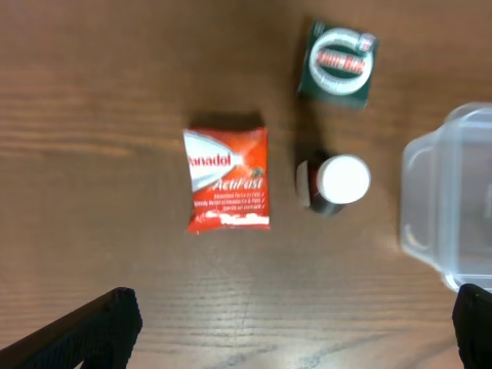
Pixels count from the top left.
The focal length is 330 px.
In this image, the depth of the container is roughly 0.225 meters.
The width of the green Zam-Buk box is 0.061 meters.
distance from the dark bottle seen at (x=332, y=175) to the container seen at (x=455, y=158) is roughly 0.091 meters
